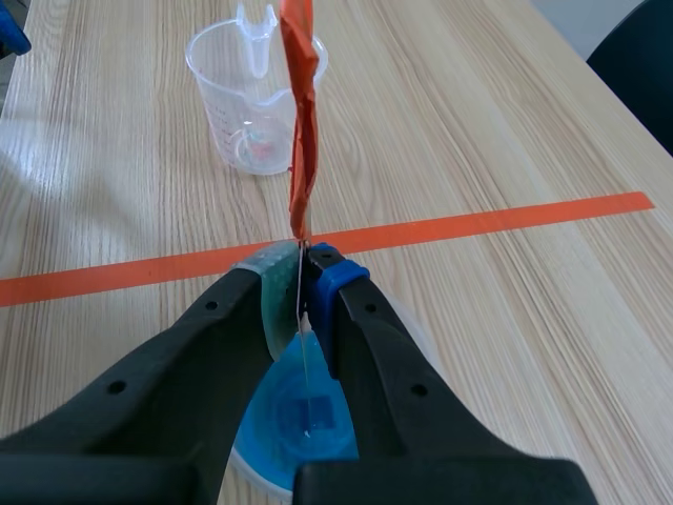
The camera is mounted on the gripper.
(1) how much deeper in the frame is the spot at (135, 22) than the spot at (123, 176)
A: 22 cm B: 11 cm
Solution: B
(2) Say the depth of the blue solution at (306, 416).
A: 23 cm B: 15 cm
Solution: A
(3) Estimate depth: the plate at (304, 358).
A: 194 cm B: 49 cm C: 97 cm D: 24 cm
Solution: D
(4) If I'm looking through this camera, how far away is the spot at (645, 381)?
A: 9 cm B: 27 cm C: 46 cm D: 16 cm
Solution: B
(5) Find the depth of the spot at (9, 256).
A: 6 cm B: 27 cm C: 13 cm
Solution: B
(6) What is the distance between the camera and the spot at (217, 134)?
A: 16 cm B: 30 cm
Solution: B
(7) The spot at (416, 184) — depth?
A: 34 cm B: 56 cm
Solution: A
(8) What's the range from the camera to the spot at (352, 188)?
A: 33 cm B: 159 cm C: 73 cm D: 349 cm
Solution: A
